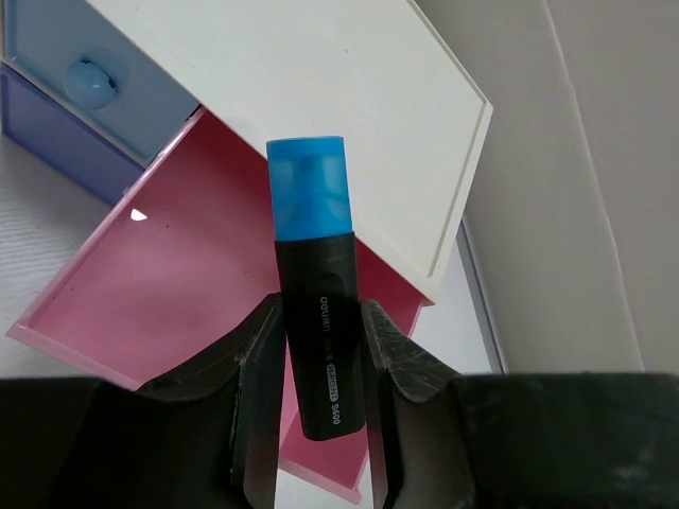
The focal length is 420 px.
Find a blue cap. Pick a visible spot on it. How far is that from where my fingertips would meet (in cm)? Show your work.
Where the fingertips would meet: at (326, 305), depth ~ 14.9 cm
Blue cap: at (309, 189), depth ~ 13.0 cm
Forward = object depth - fingertip depth = 13.0 - 14.9 = -1.9 cm
Right of the fingertips ~ -0.5 cm
Down from the fingertips ~ -3.8 cm
Total distance = sqrt(forward**2 + right**2 + down**2) = sqrt((-1.9)**2 + (-0.5)**2 + (-3.8)**2) = 4.3 cm
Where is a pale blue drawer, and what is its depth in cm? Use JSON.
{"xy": [42, 48], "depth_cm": 16.9}
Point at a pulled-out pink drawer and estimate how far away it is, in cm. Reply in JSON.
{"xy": [159, 297], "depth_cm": 21.1}
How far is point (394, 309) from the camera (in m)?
0.24
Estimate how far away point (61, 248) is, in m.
0.26
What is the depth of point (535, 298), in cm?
53.4
